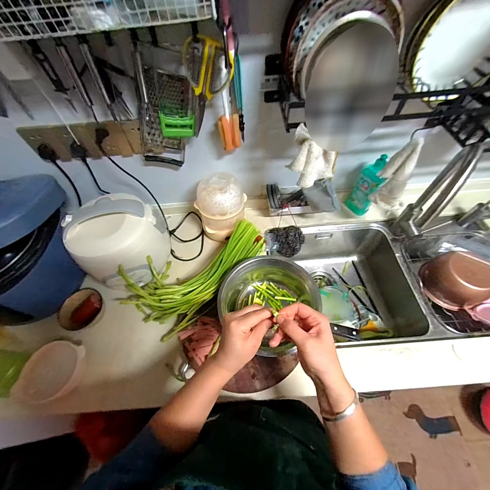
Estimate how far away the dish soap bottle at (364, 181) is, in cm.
71.9
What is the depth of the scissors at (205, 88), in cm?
48.5
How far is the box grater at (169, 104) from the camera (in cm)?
55.8
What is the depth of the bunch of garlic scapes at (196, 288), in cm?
65.4
